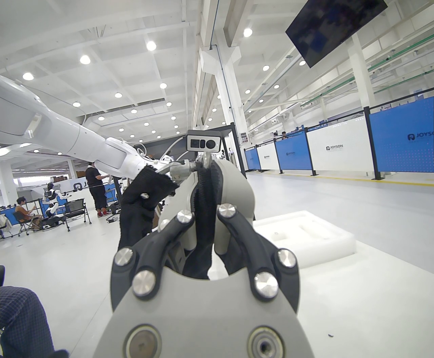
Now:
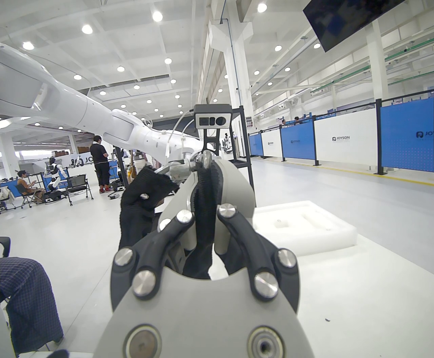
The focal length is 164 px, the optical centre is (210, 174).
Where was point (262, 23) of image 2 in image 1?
[249, 47]
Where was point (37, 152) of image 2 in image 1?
[36, 179]
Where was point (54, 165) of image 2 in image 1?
[52, 191]
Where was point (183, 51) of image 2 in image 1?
[177, 76]
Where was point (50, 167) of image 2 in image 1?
[48, 193]
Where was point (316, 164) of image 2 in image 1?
[314, 174]
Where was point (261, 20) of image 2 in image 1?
[247, 44]
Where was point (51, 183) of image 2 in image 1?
[48, 209]
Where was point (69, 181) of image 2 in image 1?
[67, 206]
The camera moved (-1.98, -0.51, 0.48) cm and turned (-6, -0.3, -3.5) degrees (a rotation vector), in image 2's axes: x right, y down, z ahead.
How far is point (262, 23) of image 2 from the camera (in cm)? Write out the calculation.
In image 1: (249, 47)
Lens distortion: too large to triangulate
Depth ≈ 344.9 cm
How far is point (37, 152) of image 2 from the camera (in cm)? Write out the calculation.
In image 1: (36, 179)
Lens distortion: too large to triangulate
Depth ≈ 502.7 cm
